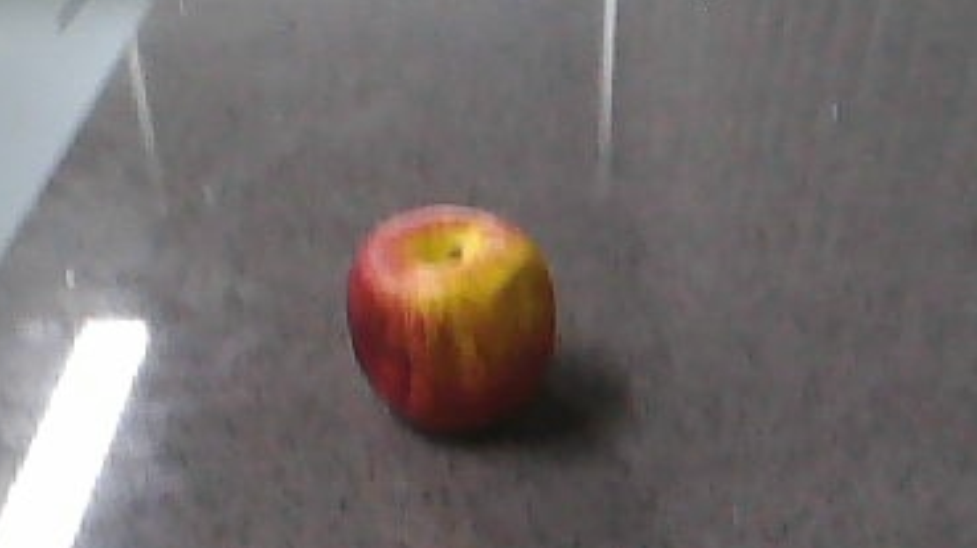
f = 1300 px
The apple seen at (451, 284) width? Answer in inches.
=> 2.8
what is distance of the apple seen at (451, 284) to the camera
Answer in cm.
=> 42.9
